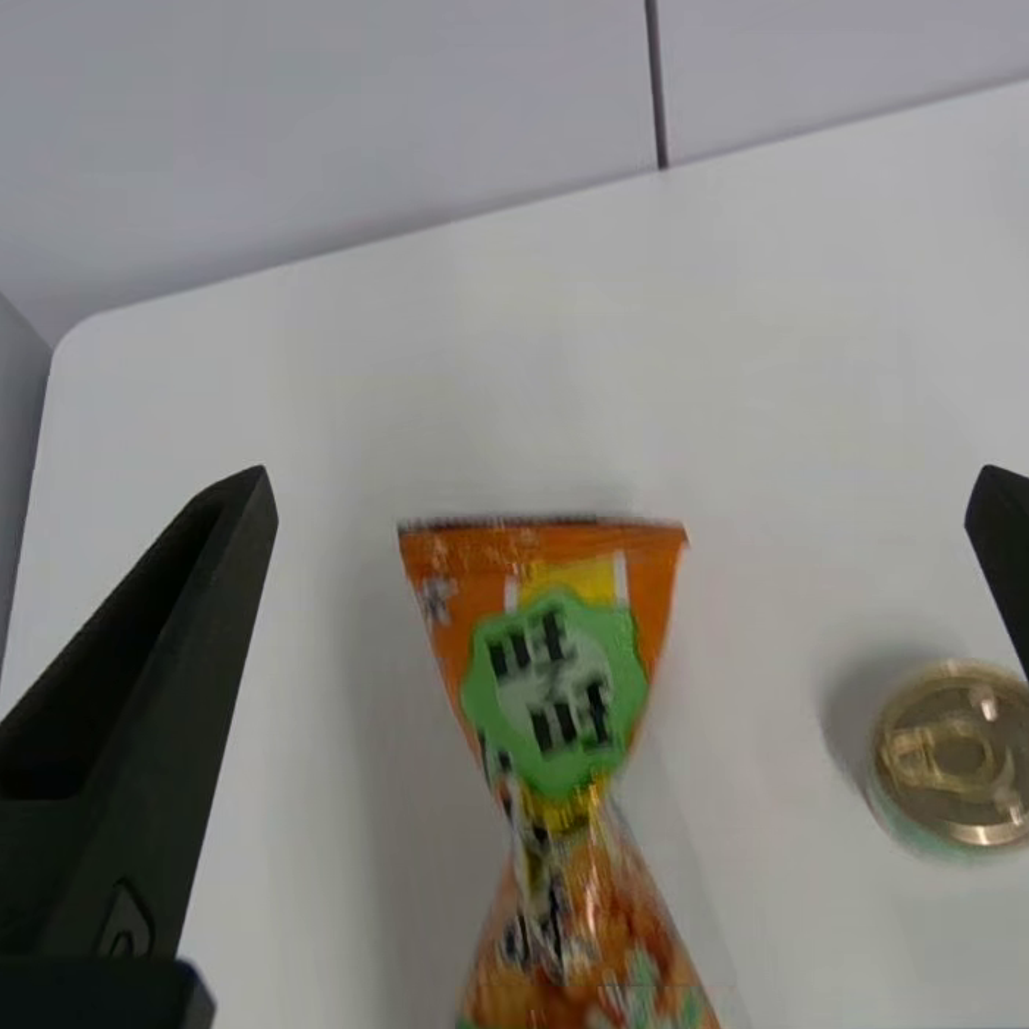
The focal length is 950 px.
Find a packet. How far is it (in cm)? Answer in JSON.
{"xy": [555, 747], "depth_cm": 29.8}
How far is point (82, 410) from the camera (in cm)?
51.6
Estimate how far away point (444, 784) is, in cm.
37.4
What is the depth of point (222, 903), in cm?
36.2
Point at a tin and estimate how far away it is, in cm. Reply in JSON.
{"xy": [966, 755], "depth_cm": 31.7}
